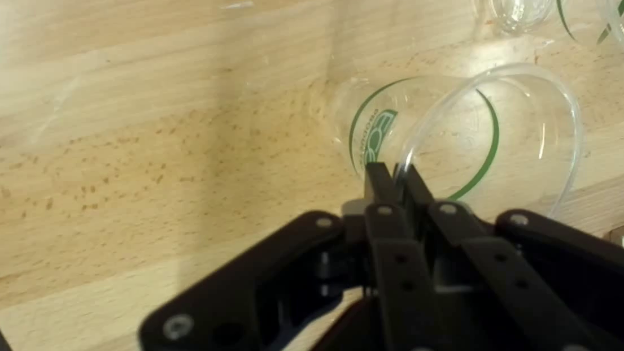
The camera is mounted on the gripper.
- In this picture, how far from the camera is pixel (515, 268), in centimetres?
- roughly 9.2 cm
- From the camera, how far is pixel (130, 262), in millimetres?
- roughly 256 mm
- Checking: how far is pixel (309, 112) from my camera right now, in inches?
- roughly 10.0 in
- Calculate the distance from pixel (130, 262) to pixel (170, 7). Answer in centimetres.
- roughly 15.1 cm
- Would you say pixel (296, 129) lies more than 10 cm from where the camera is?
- yes
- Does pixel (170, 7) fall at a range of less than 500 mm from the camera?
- yes
